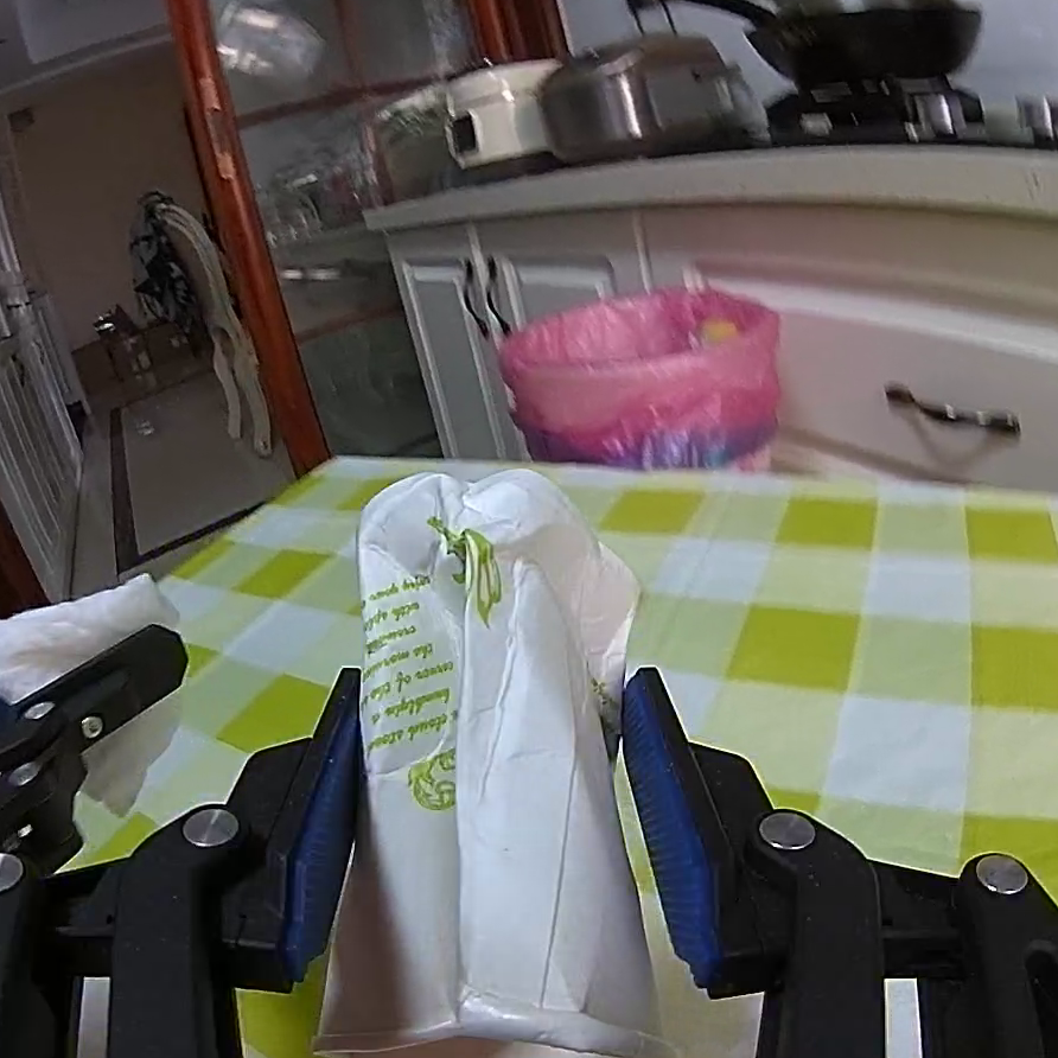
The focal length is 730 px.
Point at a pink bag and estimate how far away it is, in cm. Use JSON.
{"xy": [668, 378], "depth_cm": 50.2}
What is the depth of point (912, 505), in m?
0.390
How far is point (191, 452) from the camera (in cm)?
303.3
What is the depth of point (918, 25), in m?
0.545
